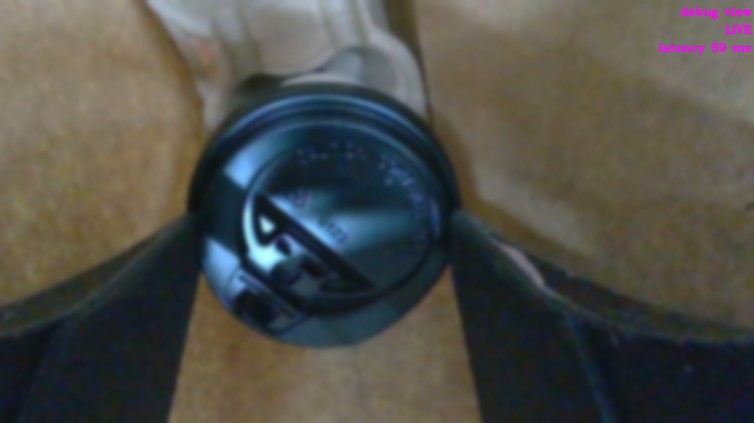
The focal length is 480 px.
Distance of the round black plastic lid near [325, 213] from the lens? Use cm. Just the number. 13.6
